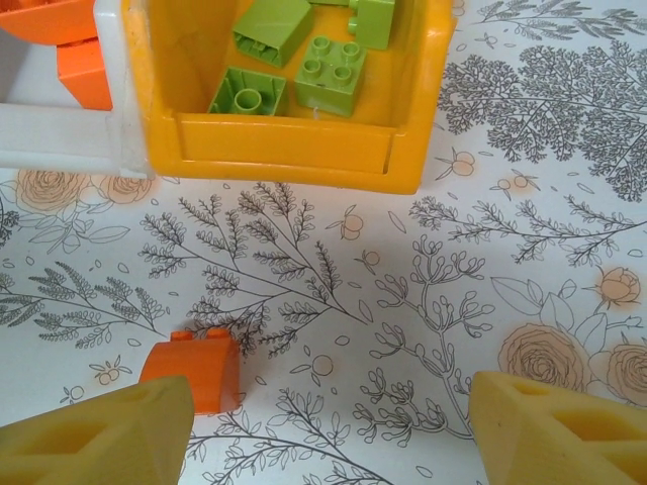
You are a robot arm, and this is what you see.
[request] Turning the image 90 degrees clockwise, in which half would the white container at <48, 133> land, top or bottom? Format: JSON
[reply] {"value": "top"}
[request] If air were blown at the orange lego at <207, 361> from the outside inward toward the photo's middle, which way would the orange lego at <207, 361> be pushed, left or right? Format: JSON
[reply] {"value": "right"}
